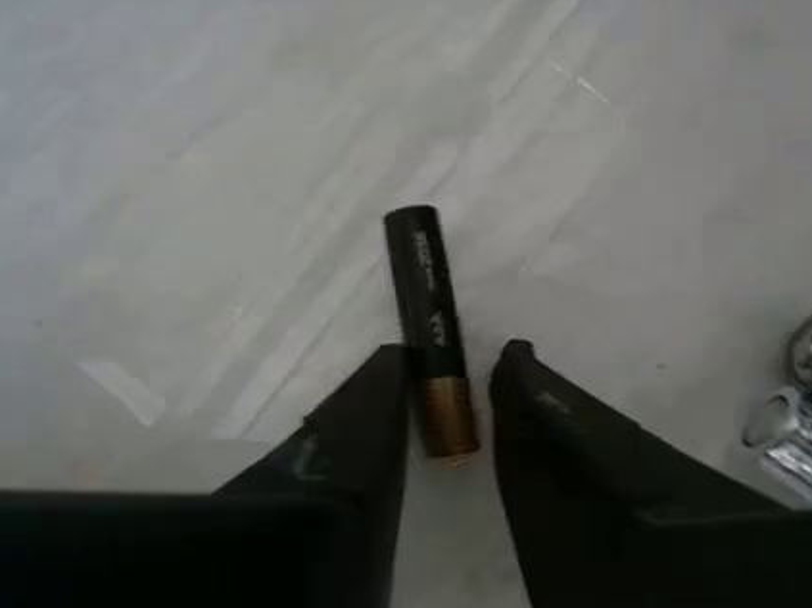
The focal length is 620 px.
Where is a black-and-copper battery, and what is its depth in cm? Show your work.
Position in the image: (423, 309)
Edges: (409, 206), (453, 457)
Size in pixels = √((453 - 409)² + (457 - 206)²) = 255 px
True size ≈ 4.4 cm
Distance from the camera = focal length × true size / size in pixels = 620 × 4.4 / 255 = 10.7 cm
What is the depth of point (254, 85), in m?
0.12
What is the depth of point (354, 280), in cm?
11.4
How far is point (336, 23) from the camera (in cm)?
12.5
